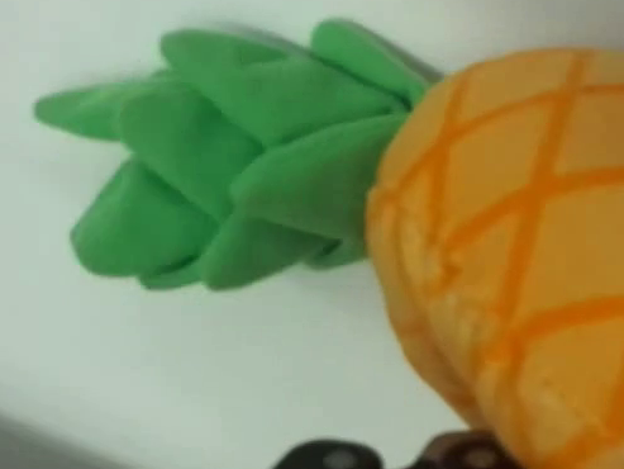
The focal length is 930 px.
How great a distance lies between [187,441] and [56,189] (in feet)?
0.26

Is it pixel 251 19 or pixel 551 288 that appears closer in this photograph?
pixel 551 288

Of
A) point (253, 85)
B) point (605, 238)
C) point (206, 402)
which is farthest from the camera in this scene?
point (206, 402)

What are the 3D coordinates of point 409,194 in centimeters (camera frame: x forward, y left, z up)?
(14.2, -1.5, 0.6)

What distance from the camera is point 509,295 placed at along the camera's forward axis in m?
0.12

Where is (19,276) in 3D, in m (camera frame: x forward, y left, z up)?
(0.243, 0.072, -0.011)

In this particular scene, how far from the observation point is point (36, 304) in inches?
9.69

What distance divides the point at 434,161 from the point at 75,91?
9.8 cm

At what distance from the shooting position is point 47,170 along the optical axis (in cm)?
22.4

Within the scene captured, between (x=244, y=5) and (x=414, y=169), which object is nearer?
(x=414, y=169)

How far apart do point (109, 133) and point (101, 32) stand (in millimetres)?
21

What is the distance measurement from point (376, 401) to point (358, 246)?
0.187ft

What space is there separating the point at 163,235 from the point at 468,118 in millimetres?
79

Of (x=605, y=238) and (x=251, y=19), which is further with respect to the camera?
(x=251, y=19)

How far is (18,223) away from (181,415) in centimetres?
6.5

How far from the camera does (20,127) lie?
22.0cm

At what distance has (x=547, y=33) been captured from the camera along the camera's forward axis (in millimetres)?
178

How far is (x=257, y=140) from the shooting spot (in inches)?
7.21

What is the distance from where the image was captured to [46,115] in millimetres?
212

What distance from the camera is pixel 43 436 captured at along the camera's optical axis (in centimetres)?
27.0

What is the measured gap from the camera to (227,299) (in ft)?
0.76

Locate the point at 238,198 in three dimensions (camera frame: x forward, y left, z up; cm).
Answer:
(17.6, 1.3, 0.7)

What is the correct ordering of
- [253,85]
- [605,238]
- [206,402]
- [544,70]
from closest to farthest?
[605,238], [544,70], [253,85], [206,402]
